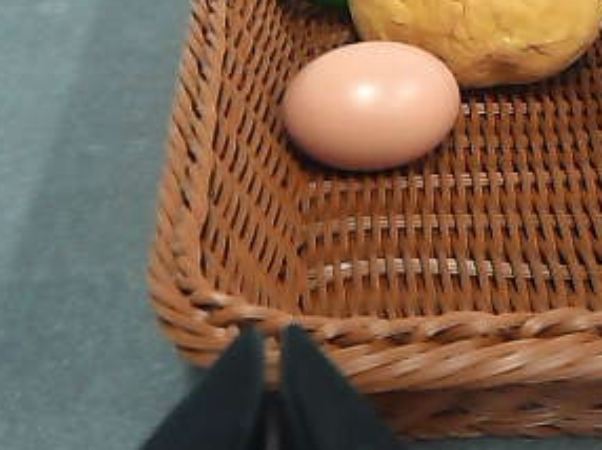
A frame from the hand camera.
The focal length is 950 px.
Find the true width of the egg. I'd put it at 5.8 centimeters.
